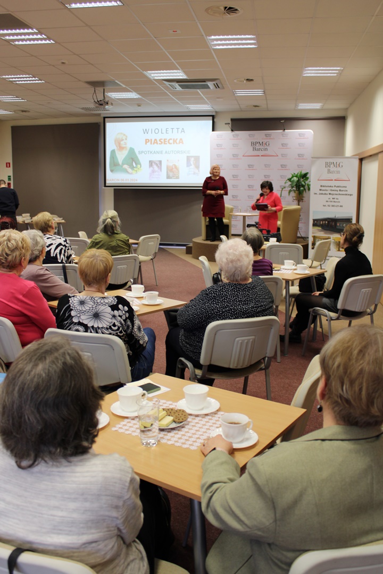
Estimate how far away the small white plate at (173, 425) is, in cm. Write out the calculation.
Edge pixels: (159, 429), (185, 422)
Physical size ≈ 9.5 cm
Apparent size = √((185 − 159)² + (429 − 422)²) = 27 px
Focal length ≈ 490 px
Depth = focal length × physical size / apparent size = 490 × 9.5 / 27 = 172.4 cm
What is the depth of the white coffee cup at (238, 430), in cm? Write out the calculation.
Edge pixels: (220, 424), (252, 424)
Physical size ≈ 10.0 cm
Apparent size = 252 − 220 = 32 px
Depth = focal length × physical size / apparent size = 490 × 10.0 / 32 = 153.1 cm
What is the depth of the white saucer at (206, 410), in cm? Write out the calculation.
Edge pixels: (177, 407), (220, 404)
Physical size ≈ 16.3 cm
Apparent size = √((220 − 177)² + (407 − 404)²) = 43 px
Depth = focal length × physical size / apparent size = 490 × 16.3 / 43 = 185.7 cm
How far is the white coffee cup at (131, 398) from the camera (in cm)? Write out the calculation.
Edge pixels: (117, 396), (146, 396)
Physical size ≈ 10.5 cm
Apparent size = 146 − 117 = 29 px
Depth = focal length × physical size / apparent size = 490 × 10.5 / 29 = 177.4 cm
